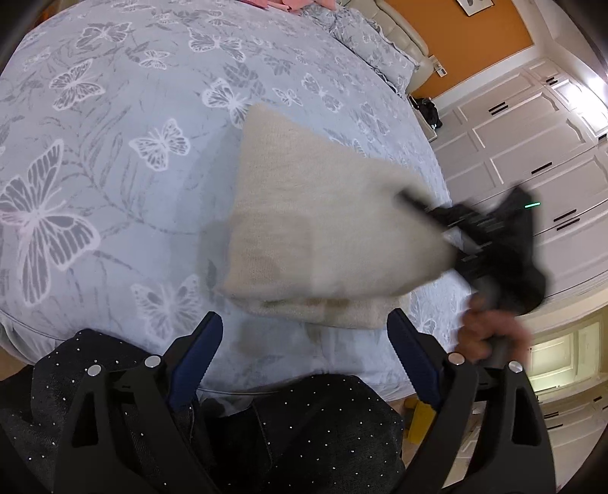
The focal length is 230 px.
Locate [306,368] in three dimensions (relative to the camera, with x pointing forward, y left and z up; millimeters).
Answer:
(233, -4, -136)

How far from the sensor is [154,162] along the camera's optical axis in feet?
0.65

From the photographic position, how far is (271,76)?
383 millimetres

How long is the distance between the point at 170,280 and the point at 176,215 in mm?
65

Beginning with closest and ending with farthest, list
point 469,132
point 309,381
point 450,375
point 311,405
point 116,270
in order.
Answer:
point 450,375
point 116,270
point 311,405
point 309,381
point 469,132

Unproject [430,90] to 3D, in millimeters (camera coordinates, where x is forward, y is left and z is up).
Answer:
(1658, -1265, 1553)

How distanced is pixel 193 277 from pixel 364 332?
236 millimetres

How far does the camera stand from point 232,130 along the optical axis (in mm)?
278

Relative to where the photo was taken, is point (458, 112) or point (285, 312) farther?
point (458, 112)

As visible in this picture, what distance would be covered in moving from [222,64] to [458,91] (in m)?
2.46

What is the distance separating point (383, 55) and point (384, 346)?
157.8 centimetres

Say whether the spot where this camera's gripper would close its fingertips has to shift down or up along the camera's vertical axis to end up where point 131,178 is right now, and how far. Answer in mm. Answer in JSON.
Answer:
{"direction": "up", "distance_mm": 102}

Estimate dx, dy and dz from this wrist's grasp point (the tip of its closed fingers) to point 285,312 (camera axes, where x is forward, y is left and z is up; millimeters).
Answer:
(91, 17, -31)

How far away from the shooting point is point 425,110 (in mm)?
1738

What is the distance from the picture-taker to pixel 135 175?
0.592ft

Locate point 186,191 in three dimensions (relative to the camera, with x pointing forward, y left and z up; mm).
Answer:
(213, 121, 57)

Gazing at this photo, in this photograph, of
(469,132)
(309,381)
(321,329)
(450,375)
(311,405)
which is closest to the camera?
(450,375)

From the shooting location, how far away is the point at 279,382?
0.21 metres

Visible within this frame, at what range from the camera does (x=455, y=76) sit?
4.705 feet

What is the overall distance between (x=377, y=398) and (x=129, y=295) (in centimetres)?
26.9

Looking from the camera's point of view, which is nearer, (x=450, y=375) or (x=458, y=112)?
(x=450, y=375)

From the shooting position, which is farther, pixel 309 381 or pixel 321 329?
pixel 321 329

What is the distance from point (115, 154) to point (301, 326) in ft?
0.91

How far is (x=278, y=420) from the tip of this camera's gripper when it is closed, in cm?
13.0

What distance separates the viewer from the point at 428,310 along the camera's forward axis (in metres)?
0.46

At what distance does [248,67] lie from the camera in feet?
1.14

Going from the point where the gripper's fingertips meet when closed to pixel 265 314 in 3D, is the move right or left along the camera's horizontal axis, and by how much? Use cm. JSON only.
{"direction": "left", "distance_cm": 3.7}
